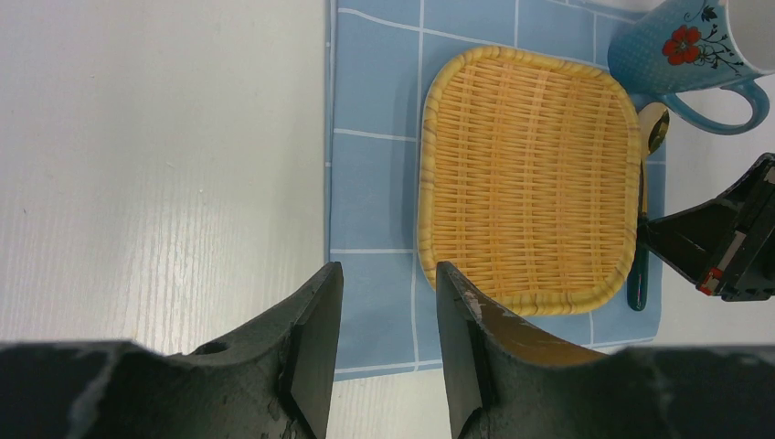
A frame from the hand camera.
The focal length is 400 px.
<question>Would you be wrong to say the blue ceramic mug is in neither the centre nor the right of the picture?</question>
<answer>yes</answer>
<question>Which way should the blue ceramic mug slide to get closer to the centre of the photo, right or left?</question>
<answer>left</answer>
